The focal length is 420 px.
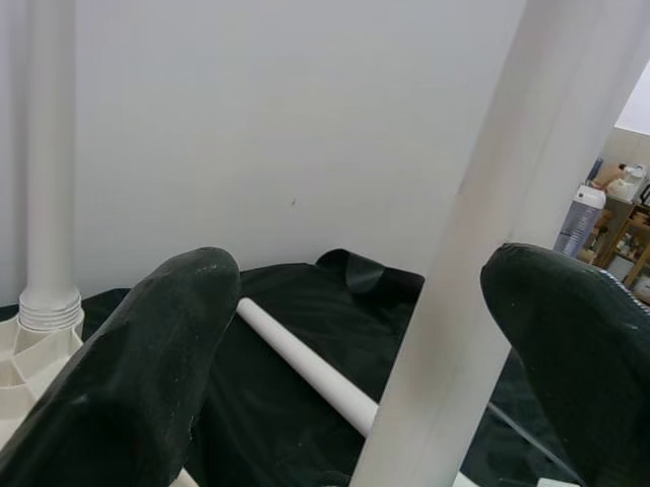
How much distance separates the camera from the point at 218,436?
377 millimetres

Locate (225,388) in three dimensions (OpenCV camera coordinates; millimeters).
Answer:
(-106, 156, 435)

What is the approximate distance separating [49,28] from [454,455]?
1.249ft

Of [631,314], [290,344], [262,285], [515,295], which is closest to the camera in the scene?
[631,314]

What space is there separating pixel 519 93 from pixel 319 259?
649mm

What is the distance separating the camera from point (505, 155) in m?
0.116

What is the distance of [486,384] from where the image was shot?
0.133 metres

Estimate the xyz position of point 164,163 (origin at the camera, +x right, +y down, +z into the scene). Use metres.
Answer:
(-0.205, -0.099, 0.517)

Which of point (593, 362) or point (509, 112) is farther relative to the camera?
point (509, 112)

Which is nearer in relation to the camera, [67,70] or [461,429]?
[461,429]

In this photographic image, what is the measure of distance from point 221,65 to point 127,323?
508mm

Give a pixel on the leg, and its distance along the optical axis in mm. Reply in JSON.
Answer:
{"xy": [478, 233], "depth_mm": 118}

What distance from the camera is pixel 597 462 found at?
0.214 ft

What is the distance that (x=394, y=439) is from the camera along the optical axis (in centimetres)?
14.1

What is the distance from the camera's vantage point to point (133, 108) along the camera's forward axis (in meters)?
0.463

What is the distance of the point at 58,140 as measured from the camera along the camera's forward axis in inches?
13.40

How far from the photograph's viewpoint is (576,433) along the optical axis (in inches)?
2.76

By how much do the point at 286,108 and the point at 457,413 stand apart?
52.8 cm
